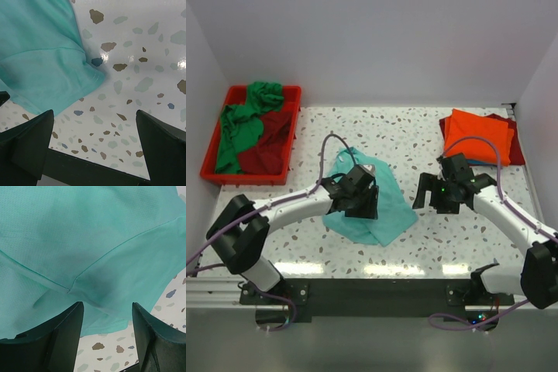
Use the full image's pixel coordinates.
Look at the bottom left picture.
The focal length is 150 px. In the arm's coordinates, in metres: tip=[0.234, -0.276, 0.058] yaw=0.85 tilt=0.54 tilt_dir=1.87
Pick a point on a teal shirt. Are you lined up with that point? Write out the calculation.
Teal shirt: pixel (86, 232)
Going straight down, the gripper lands at: (101, 294)
Offset right in the picture ≈ -0.014 m
Offset up in the picture ≈ 0.068 m
Picture right, in the arm's axes = (cos(yaw), sin(yaw)) = (cos(0.85), sin(0.85)) = (0.660, 0.751)
Picture up, in the arm's axes = (-sin(yaw), cos(yaw)) = (-0.751, 0.660)
Move = offset right · picture right + offset up · picture up = -0.014 · (0.660, 0.751) + 0.068 · (-0.751, 0.660) = (-0.060, 0.034) m
New position = tip + move = (0.234, -0.276) + (-0.060, 0.034) = (0.174, -0.242) m
Length of the move = √((-0.060)² + 0.034²) = 0.069 m
Lined up (within 0.02 m)? 0.069 ≥ 0.02, so no
